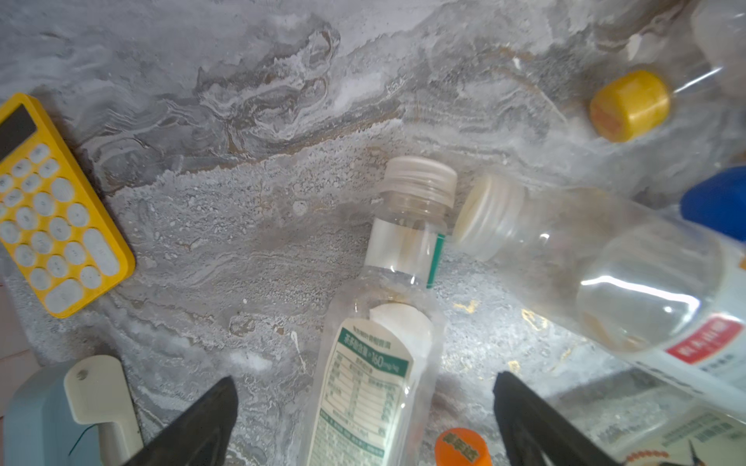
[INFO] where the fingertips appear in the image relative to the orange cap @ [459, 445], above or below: Above
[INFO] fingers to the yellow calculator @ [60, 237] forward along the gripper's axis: 11.5 cm
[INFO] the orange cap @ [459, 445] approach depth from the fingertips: 2.1 cm
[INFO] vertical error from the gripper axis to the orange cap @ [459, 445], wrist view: 7.5 cm down
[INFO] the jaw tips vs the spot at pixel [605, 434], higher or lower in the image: Higher
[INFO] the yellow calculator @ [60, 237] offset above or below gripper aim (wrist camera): 0.4 cm up
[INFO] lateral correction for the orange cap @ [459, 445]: Right
